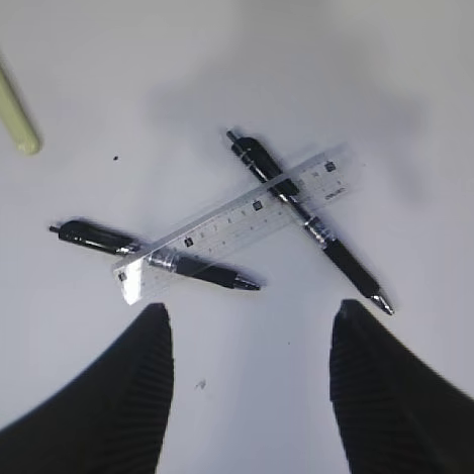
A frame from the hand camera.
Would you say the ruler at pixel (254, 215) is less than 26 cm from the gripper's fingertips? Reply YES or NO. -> YES
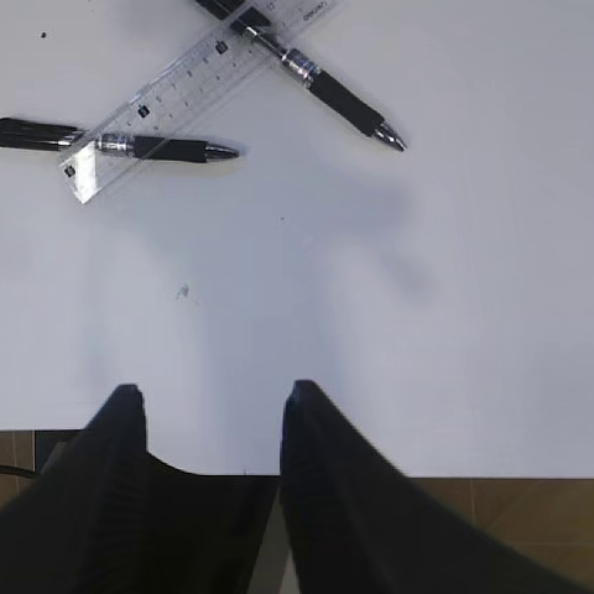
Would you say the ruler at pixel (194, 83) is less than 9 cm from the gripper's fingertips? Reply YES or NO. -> NO
